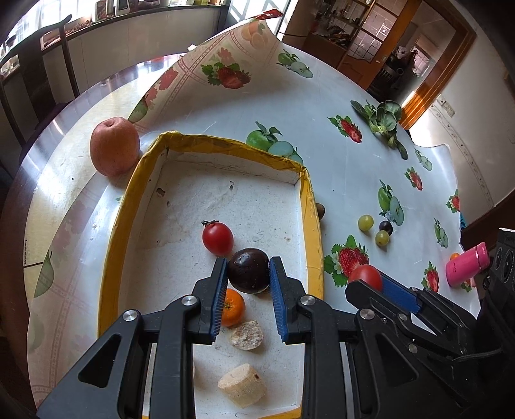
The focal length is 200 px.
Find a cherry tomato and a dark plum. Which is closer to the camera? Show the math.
Cherry tomato: at (217, 238), depth ≈ 18.2 cm
Dark plum: at (248, 269), depth ≈ 11.0 cm
Compare the depths: 11.0 < 18.2
Answer: dark plum
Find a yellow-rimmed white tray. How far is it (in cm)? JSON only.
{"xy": [313, 212], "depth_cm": 20.9}
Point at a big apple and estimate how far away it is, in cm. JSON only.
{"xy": [114, 145], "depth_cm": 17.5}
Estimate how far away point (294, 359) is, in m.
0.161
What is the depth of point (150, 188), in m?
0.198
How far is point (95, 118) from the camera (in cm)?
28.2
